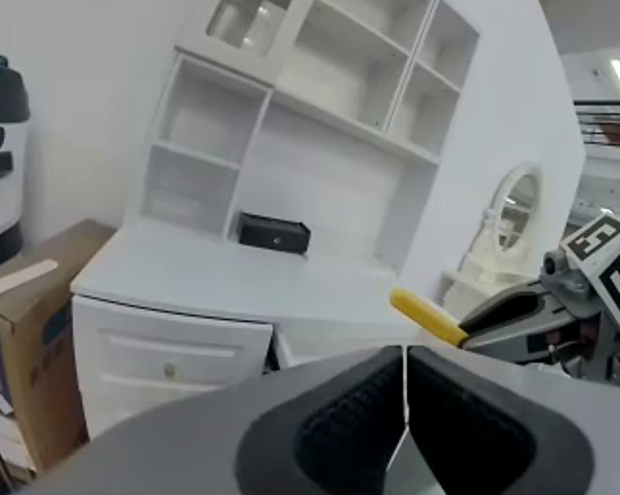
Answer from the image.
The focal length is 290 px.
The distance from the camera to point (x=258, y=83) is 76.7 cm.
The camera is separated from point (x=534, y=217) by 159.0 cm.
Point (x=263, y=50) appears at a camera distance of 73.4 cm.
The camera is separated from point (x=217, y=327) by 57.8 cm.
Of point (x=181, y=77) and point (x=496, y=281), nearest the camera position is point (x=181, y=77).
The vector from point (x=394, y=219) to point (x=496, y=281) has a length of 84.6 cm.
Measured from the camera, point (x=394, y=219) is 123.0 cm away.
A straight line from point (x=217, y=327) to point (x=258, y=83) would be 63.5 cm long.
